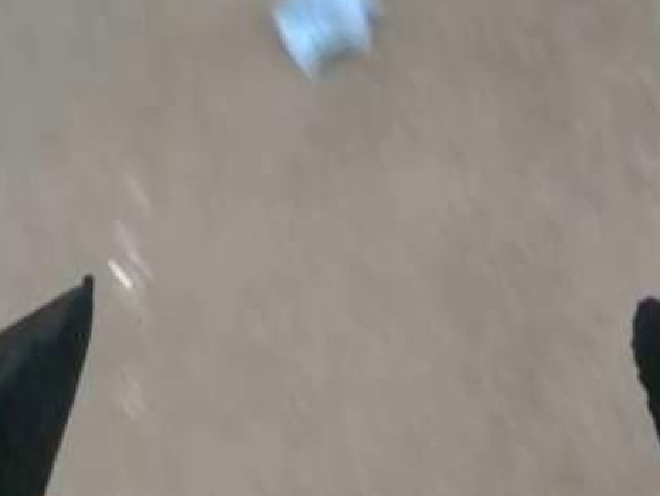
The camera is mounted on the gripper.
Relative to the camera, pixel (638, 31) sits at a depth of 77.7 cm.
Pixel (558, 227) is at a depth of 68.7 cm.
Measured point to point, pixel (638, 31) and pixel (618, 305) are 26.0 cm apart.
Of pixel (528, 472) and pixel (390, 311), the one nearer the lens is pixel (528, 472).
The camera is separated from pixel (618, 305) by 64.8 cm.
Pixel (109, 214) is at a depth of 81.1 cm.
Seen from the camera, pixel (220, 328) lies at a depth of 70.9 cm.
